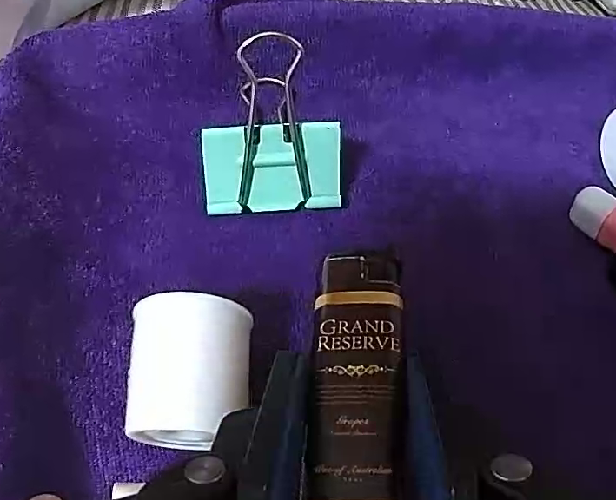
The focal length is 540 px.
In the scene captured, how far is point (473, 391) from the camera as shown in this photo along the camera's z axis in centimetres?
13.6

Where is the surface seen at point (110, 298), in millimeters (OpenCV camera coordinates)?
(-56, 14, 143)

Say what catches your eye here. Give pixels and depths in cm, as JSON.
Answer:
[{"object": "mint binder clip", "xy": [274, 168], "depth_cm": 15.5}, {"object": "brown bottle", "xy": [359, 394], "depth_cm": 11.6}, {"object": "purple towel", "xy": [493, 151], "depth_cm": 18.1}, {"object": "white cup", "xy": [187, 368], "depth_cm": 10.9}]

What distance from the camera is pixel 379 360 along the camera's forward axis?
120 mm

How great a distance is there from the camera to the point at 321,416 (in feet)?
0.377

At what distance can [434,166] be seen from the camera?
175 mm

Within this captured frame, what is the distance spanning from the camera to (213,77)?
0.566ft

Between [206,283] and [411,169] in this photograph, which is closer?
[206,283]

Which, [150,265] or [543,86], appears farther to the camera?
[543,86]

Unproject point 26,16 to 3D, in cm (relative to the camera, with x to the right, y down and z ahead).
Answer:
(-12.2, -9.7, 18.9)

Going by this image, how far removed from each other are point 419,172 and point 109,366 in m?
0.114

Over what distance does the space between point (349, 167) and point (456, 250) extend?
44 millimetres

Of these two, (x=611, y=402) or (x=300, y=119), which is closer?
(x=611, y=402)

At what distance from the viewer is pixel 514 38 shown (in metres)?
0.184

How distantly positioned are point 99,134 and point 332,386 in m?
0.110

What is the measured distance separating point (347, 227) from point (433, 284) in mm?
31

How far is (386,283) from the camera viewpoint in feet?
0.433

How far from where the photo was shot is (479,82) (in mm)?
192
